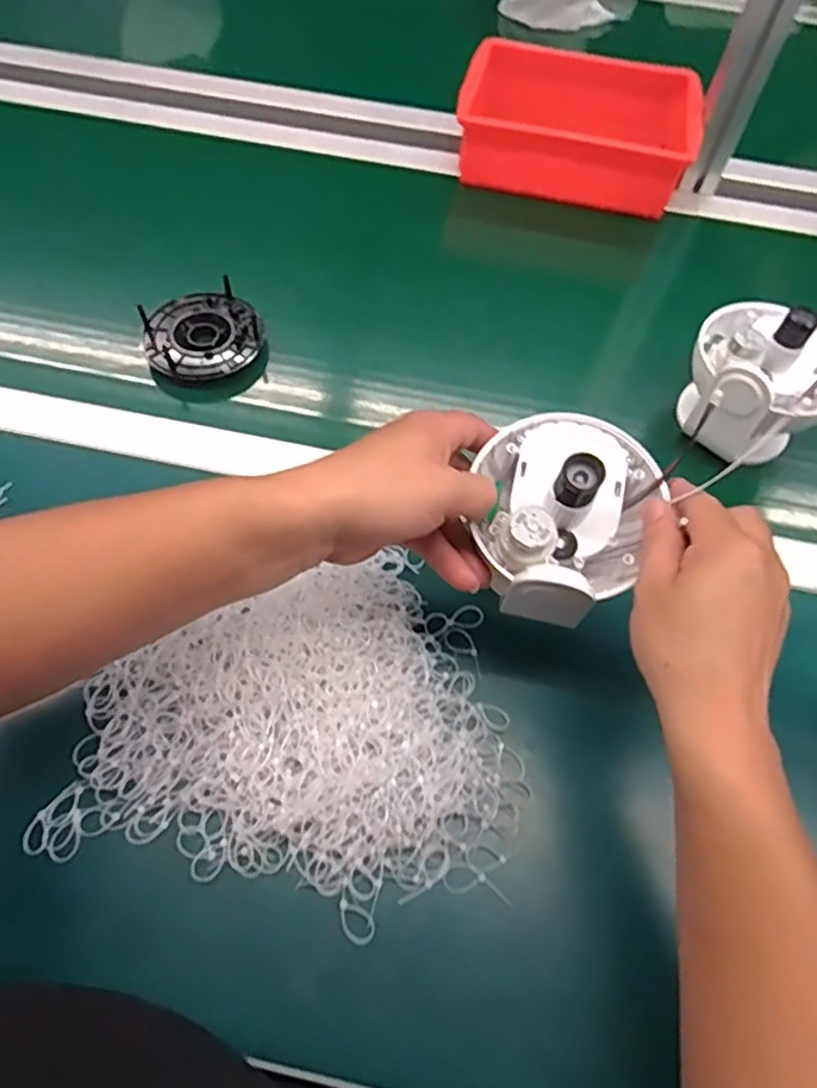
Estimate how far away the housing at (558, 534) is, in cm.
39.5
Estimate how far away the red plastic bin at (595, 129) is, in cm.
74.0
